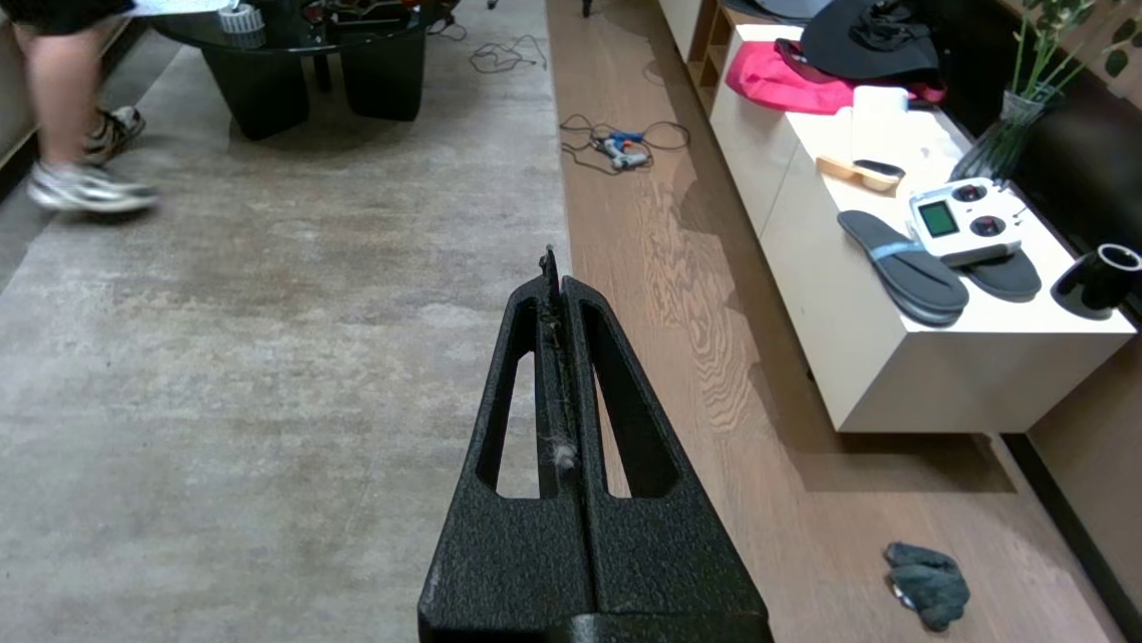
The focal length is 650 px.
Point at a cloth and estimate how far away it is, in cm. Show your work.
Location: (929, 584)
Opposite edges: (902, 604), (948, 555)
Size in the image = sqrt((948 - 902)**2 + (604 - 555)**2) = 67 px
Physical size ~ 11.7 cm
Distance = focal length * physical size / size in the image = 650 * 11.7 / 67 = 113.5 cm
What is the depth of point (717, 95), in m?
1.980
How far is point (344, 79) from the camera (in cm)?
208.2
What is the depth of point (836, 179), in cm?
129.4
